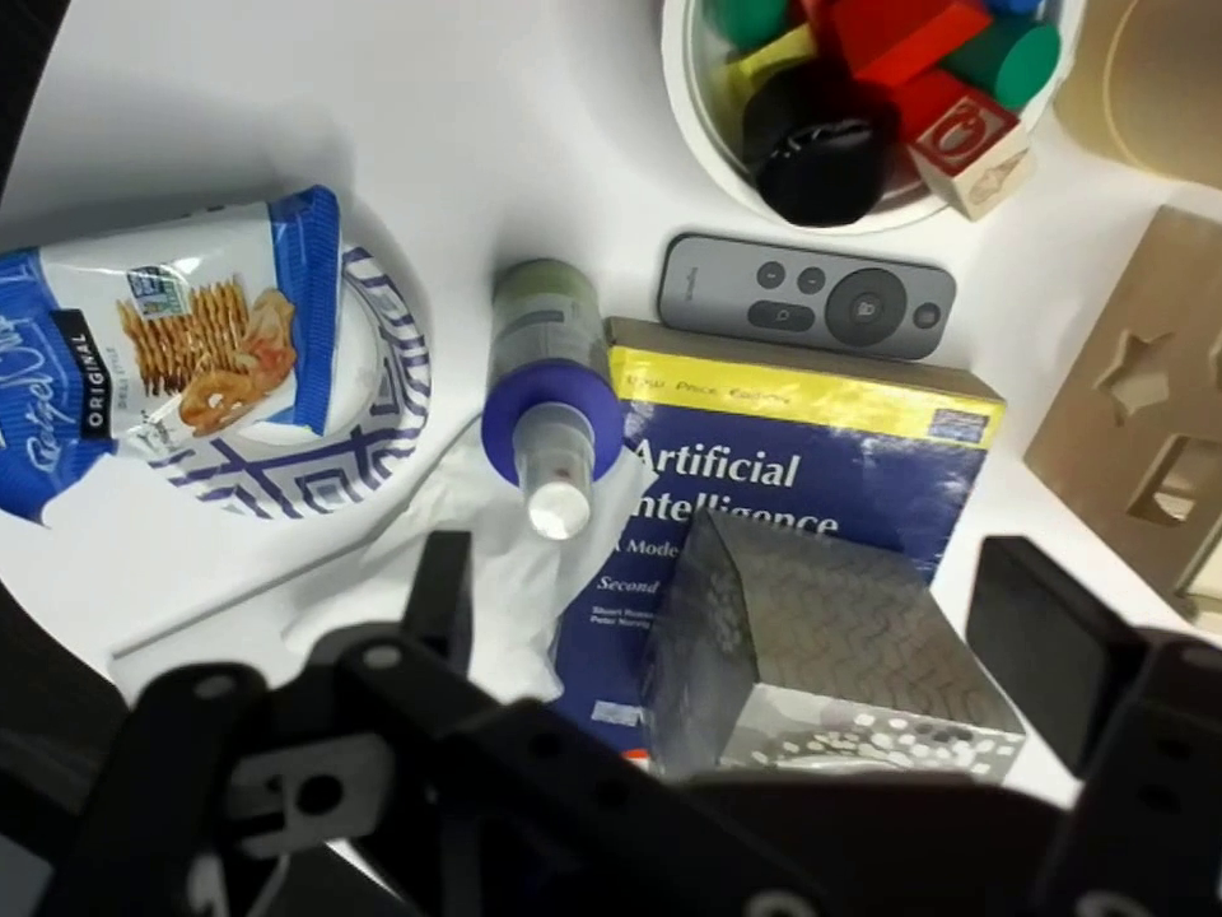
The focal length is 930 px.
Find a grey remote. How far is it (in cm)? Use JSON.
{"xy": [777, 294], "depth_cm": 43.6}
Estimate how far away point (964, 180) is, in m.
0.33
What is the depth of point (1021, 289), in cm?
44.5
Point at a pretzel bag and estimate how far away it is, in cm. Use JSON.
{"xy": [126, 341], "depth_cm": 37.9}
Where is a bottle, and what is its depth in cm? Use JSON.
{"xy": [551, 422], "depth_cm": 30.3}
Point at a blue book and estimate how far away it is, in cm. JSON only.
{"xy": [828, 443], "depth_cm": 43.4}
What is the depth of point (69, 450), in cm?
41.3
